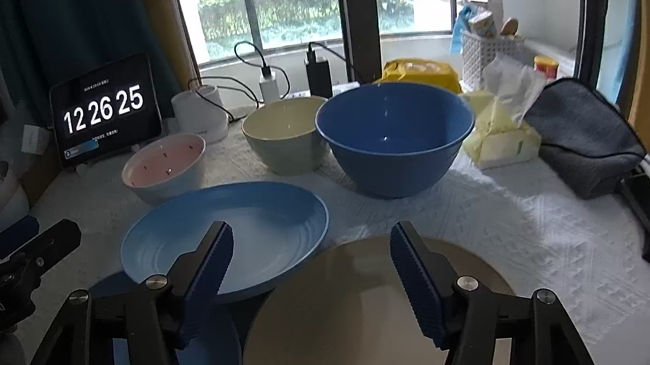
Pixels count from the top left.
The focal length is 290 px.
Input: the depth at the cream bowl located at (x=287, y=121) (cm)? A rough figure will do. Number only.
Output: 41
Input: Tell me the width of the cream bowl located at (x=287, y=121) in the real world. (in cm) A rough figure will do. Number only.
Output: 8
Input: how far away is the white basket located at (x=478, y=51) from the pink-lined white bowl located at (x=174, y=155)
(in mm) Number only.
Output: 510
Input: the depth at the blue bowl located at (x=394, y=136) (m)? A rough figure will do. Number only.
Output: 0.36
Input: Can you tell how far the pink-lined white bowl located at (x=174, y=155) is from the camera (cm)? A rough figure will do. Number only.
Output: 38
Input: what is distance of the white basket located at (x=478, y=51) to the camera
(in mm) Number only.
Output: 414
